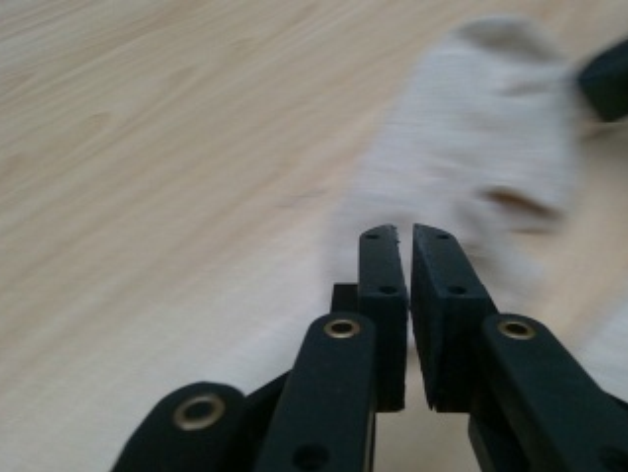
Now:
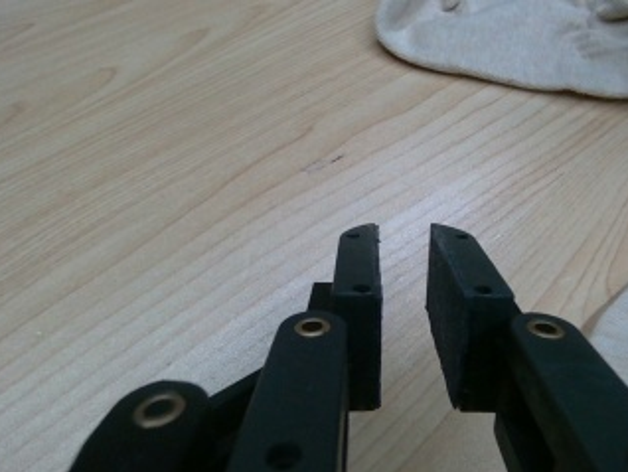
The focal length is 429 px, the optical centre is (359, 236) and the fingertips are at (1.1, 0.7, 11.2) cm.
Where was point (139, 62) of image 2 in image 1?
[129, 105]
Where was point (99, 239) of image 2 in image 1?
[93, 286]
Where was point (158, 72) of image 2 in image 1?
[147, 114]
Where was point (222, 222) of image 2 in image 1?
[209, 263]
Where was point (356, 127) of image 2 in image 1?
[335, 159]
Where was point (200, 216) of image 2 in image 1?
[188, 259]
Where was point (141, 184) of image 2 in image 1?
[131, 229]
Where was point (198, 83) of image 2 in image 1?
[184, 124]
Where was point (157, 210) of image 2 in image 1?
[146, 254]
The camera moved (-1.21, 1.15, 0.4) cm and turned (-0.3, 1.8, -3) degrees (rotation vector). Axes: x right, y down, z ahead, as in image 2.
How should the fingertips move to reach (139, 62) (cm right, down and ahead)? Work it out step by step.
In image 1: (129, 105)
Lens distortion: small
Corrected for the turn = (129, 105) rotated by (0.3, -1.8, 3) degrees = (118, 88)
Disparity in y = 88 − 62 = 26 px
Pixels from centre = 88 − 236 = -148 px
Depth = (focal length × move down − pixels from centre × move ahead) / disparity = (429 × 1.15 − (-148) × 0.4) / 26 = (493.35 − (-59.2)) / 26 = 552.55 / 26 = 21.3 cm
Right of the camera ≈ -11.1 cm
Down from the camera ≈ -8.7 cm
From the fingertips = (right, down, depth) − fingertips = (-11.1, -8.7, 21.3) − (1.1, 0.7, 11.2) = (-12.2, -9.4, 10.1) cm
Between the fingers? no
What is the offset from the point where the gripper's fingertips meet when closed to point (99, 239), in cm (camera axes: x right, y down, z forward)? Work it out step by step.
In image 1: (93, 286)
Lens distortion: small
Corrected for the turn = (93, 286) rotated by (0.3, -1.8, 3) degrees = (72, 270)
Disparity in y = 270 − 239 = 31 px
Pixels from centre = 270 − 236 = 34 px
Depth = (focal length × move down − pixels from centre × move ahead) / disparity = (429 × 1.15 − 34 × 0.4) / 31 = (493.35 − 13.6) / 31 = 479.75 / 31 = 15.5 cm
Right of the camera = (x − centre x) × depth / focal length = (99 − 359) × 15.5 / 429 = -9.4 cm
Down from the camera = (y − centre y) × depth / focal length = (239 − 236) × 15.5 / 429 = 0.1 cm
From the fingertips = (right, down, depth) − fingertips = (-9.4, 0.1, 15.5) − (1.1, 0.7, 11.2) = (-10.5, -0.6, 4.3) cm
Between the fingers? no
